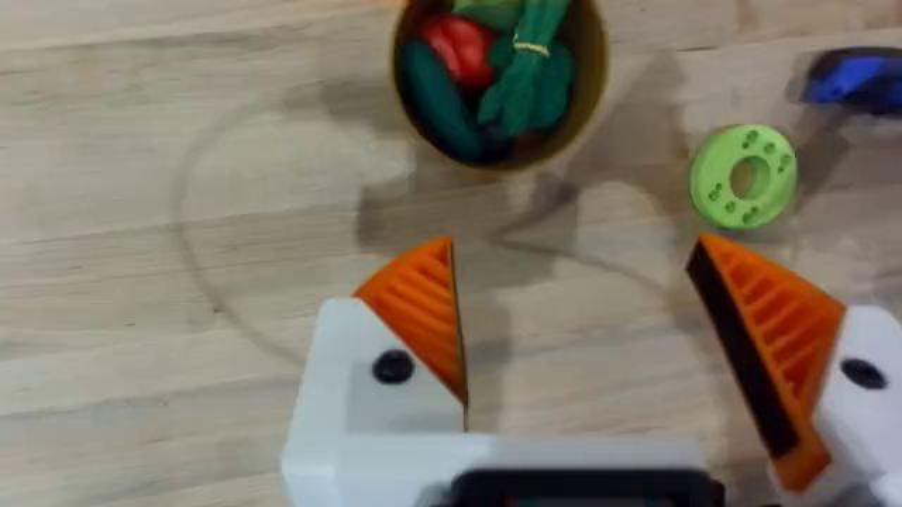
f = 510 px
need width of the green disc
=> 9.0 centimetres.
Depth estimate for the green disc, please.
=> 41.7 centimetres.
